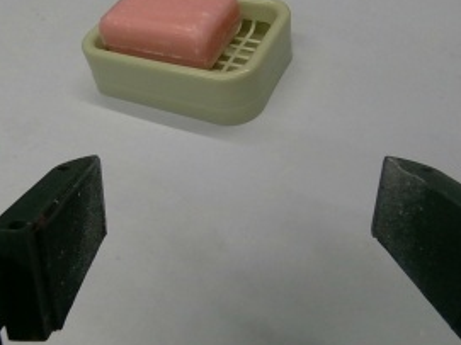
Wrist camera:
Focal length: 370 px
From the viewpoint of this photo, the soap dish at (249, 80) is 19.8 cm away.
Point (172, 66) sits 20.4 cm from the camera.
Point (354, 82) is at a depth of 22.7 cm.
